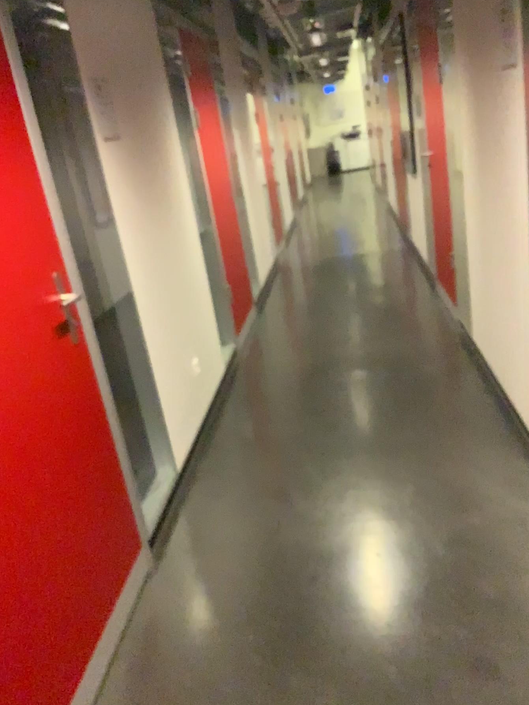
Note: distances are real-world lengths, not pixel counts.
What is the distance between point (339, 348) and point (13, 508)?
2.88 metres

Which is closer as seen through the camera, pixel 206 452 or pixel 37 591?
pixel 37 591

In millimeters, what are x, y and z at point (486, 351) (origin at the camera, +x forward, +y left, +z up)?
(3015, -1051, 4)

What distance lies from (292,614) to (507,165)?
5.72ft

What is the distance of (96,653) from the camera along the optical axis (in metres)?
1.86

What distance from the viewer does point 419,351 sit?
12.9 ft

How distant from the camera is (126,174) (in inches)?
104

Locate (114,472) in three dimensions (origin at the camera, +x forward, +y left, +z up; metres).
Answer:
(2.20, 0.52, -0.42)

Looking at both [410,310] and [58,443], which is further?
[410,310]

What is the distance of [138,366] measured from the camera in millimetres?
2645

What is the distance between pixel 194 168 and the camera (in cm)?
394

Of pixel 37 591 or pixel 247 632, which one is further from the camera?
pixel 247 632

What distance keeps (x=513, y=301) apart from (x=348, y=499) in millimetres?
1029

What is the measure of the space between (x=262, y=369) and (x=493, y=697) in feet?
8.64

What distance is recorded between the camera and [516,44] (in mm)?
2125

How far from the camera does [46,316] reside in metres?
1.82

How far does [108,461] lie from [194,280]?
1.55m

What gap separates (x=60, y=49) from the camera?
2.27 m

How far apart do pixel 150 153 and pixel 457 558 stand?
2.15 m

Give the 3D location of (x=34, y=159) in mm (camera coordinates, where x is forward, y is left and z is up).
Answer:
(1827, 658, 553)

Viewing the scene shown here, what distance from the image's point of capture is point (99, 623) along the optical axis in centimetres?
191

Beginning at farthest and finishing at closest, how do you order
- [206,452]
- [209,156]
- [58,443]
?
[209,156] > [206,452] > [58,443]

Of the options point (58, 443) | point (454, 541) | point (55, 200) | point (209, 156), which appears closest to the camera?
point (58, 443)
